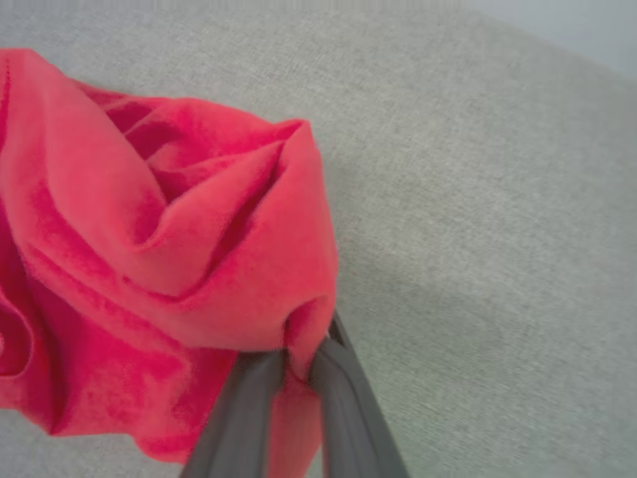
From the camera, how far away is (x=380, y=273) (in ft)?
0.591

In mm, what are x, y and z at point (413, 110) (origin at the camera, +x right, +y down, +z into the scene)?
(59, -80, 210)

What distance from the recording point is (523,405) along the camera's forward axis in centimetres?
17.2

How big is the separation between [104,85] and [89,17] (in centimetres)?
6.3

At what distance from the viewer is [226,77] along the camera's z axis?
0.203 meters

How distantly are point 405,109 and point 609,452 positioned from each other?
0.712 feet

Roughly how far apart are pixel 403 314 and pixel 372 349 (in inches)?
0.96

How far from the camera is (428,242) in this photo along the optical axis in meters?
0.187

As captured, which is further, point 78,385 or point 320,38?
point 320,38

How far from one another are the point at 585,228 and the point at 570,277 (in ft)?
0.108

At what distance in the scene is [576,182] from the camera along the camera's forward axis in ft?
0.688

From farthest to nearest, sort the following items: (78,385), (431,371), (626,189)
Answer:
1. (626,189)
2. (431,371)
3. (78,385)

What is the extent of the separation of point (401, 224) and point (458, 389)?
8.9 centimetres

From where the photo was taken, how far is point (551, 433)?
0.171 metres

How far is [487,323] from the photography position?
180 mm

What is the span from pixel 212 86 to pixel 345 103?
0.084 metres

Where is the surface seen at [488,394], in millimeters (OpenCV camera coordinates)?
(86, 79, 172)

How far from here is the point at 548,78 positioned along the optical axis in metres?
0.235

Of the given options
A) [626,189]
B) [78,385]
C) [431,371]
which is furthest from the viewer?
[626,189]

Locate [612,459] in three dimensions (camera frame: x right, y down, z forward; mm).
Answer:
(151, 113, 171)

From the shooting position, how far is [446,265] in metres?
0.185

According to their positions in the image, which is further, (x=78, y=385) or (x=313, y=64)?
(x=313, y=64)
